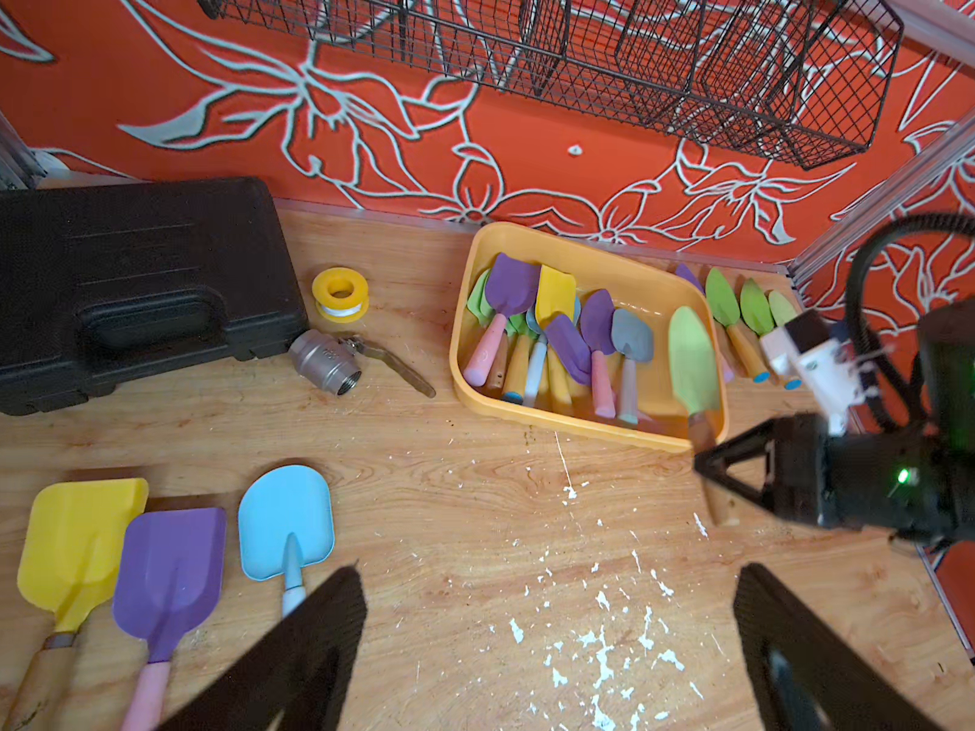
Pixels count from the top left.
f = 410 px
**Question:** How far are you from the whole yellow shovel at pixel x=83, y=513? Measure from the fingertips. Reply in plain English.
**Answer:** Straight-line range from the fingertips to the whole yellow shovel at pixel x=83, y=513: 0.440 meters.

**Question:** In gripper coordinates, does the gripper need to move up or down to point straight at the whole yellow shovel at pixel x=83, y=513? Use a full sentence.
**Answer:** In gripper coordinates, the vertical direction toward the whole yellow shovel at pixel x=83, y=513 is down.

